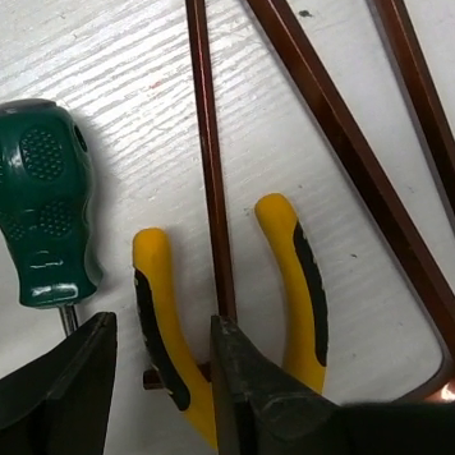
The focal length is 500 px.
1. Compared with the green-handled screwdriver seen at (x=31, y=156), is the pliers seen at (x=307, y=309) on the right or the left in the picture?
Right.
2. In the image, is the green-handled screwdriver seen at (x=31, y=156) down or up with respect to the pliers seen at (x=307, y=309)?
Up.
